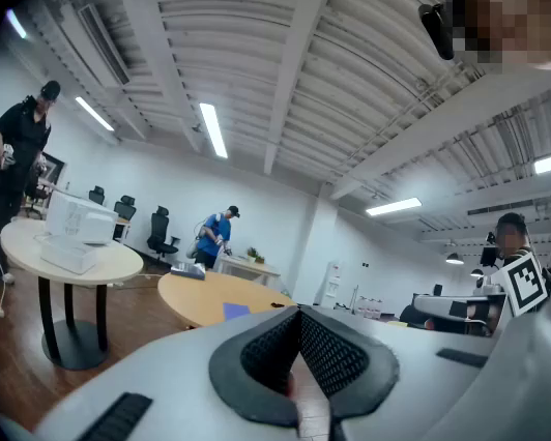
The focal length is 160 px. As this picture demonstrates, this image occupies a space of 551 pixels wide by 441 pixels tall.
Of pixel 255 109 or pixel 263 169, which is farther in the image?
pixel 263 169

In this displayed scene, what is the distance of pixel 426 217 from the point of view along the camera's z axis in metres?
3.066

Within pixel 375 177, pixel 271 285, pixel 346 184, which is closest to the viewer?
pixel 375 177

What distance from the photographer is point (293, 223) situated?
3621 mm

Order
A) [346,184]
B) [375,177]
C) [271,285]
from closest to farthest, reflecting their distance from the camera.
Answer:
1. [375,177]
2. [346,184]
3. [271,285]

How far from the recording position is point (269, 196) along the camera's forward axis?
11.909 feet

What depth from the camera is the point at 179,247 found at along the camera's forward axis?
3236mm

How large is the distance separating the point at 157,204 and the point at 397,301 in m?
7.052

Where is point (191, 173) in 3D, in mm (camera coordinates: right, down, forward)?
(-1995, -1112, 3477)

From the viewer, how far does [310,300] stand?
10.380 ft

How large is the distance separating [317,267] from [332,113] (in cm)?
293.5

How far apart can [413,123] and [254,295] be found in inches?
101.21

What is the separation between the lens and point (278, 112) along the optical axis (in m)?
1.754

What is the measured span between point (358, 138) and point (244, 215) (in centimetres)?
268.9

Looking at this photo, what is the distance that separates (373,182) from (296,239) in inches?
83.79

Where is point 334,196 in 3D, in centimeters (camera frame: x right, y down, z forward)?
(133.3, -57.6, 340.2)

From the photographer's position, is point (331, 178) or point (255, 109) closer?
point (255, 109)

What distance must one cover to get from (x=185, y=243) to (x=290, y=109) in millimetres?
3271

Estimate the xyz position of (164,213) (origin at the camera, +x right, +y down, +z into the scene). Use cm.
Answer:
(-239.1, -16.8, 306.7)

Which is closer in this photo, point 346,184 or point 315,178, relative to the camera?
point 346,184

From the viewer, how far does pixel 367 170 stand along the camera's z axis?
218.4cm

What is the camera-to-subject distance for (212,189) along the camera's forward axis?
137.72 inches

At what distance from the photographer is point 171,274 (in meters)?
0.988
